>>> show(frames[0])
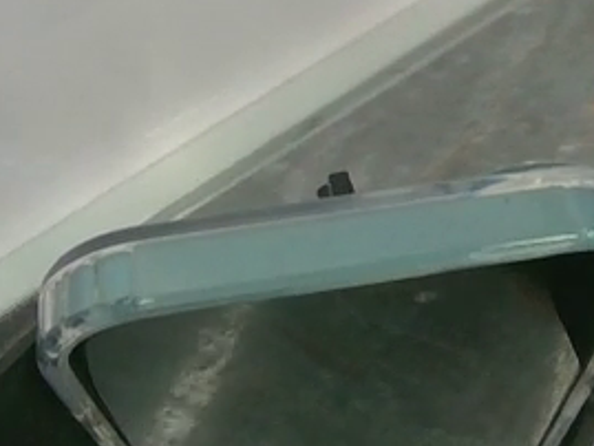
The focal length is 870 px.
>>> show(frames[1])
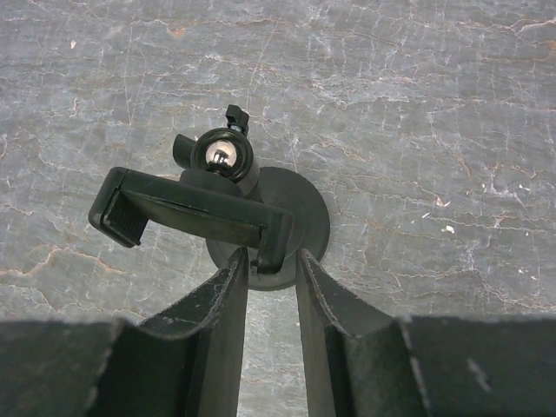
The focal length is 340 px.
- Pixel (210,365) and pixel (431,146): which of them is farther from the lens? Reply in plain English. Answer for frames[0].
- Pixel (431,146), I'd say.
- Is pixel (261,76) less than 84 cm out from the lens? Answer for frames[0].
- yes
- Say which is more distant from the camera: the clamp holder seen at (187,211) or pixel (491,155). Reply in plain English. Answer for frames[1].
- Pixel (491,155) is further.
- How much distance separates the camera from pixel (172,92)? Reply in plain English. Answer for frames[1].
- 36 cm, roughly.
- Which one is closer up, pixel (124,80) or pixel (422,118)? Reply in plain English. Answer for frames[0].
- Pixel (124,80) is nearer.
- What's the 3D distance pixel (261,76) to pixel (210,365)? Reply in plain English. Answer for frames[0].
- Somewhere around 30 cm.
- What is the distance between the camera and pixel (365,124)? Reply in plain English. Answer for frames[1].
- Around 33 cm.
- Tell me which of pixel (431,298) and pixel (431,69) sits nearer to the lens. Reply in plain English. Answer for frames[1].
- Pixel (431,298) is nearer the lens.
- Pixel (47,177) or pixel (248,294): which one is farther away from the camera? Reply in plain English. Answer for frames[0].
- Pixel (47,177), I'd say.
